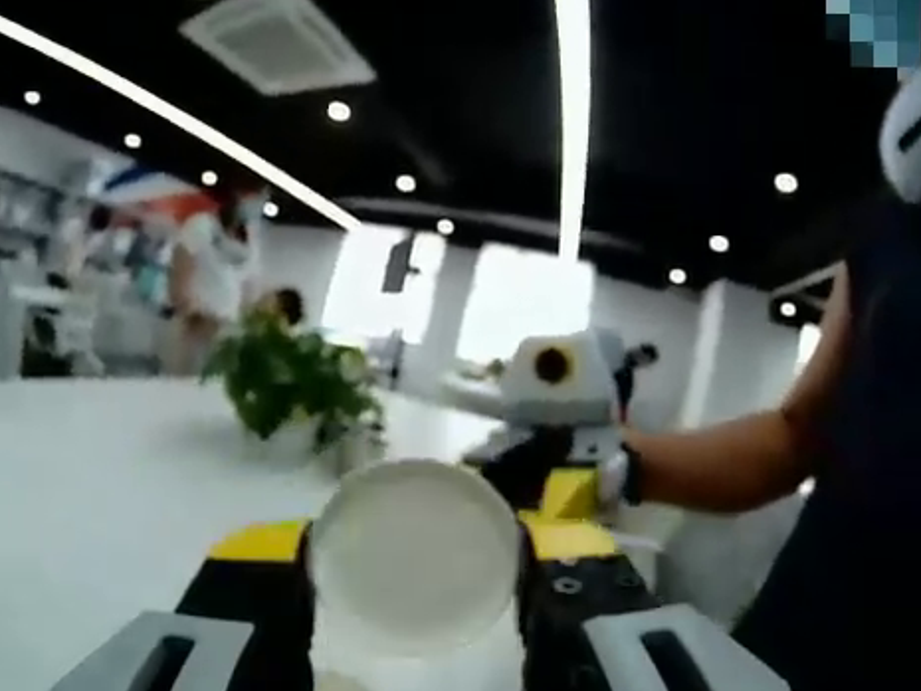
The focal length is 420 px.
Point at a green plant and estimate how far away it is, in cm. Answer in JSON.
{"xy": [284, 375], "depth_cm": 76.6}
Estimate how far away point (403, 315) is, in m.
6.055
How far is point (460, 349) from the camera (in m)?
5.859
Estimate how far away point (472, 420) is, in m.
1.917
